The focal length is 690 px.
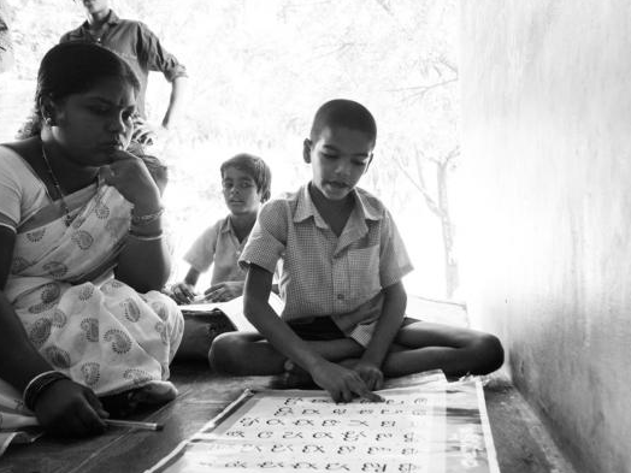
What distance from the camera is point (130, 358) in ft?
5.87

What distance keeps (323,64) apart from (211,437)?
563 centimetres

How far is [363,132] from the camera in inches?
80.1

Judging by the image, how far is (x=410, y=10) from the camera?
6.26 meters

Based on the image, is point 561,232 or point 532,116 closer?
point 561,232

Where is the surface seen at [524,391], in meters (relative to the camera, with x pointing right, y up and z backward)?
(0.56, -0.42, -1.85)

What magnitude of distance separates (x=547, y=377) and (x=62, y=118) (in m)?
1.35

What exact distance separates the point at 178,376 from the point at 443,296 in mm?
5562

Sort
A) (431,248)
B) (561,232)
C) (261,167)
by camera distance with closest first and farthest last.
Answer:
1. (561,232)
2. (261,167)
3. (431,248)

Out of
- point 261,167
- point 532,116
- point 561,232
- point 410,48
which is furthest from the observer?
point 410,48

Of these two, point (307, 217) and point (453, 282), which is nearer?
point (307, 217)

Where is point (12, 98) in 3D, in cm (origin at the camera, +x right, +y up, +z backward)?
(-287, 131, -664)

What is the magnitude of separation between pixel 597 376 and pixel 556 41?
62 cm

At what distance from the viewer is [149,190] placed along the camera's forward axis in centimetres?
195

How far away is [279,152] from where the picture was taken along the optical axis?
285 inches

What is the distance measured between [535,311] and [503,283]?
563mm

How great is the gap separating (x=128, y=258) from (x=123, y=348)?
14.1 inches

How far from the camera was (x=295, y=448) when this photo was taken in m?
1.32

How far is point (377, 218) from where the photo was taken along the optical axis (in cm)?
221

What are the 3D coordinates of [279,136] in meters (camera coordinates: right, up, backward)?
(-0.35, 1.00, -6.94)

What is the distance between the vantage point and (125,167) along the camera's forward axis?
1925 millimetres

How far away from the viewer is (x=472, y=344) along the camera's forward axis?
80.1 inches

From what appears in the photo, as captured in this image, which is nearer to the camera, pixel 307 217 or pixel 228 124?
pixel 307 217
